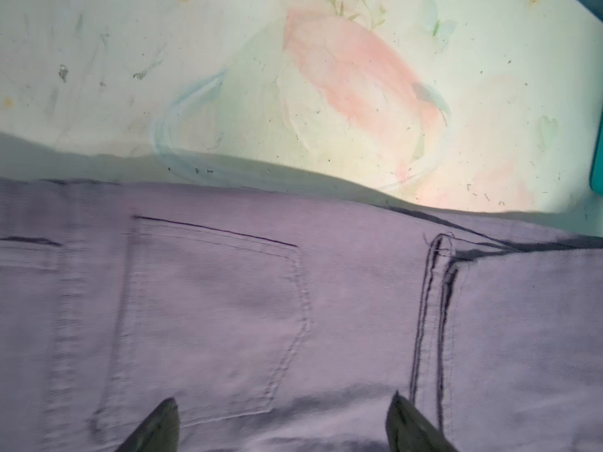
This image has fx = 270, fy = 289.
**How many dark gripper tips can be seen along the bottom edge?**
There are two dark gripper tips.

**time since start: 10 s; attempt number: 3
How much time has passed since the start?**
10 seconds

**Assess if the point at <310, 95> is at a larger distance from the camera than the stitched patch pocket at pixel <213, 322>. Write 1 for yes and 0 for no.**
1

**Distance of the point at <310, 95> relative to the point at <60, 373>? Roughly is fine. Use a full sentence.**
distance from the point at <60, 373> to the point at <310, 95> is roughly 234 millimeters

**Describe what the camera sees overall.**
A purplish-grey garment with stitched seams and pockets is spread across the lower part of the view. Behind it is a pale surface marked with faint pink, blue and green patches and small dark specks. Two dark gripper tips show at the bottom, and a bit of teal is visible at the right edge.

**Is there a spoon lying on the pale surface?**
No, there isn't.

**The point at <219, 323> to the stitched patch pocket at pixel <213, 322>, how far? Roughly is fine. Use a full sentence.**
The estimated distance from the stitched patch pocket at pixel <213, 322> to the point at <219, 323> is 4 millimeters.

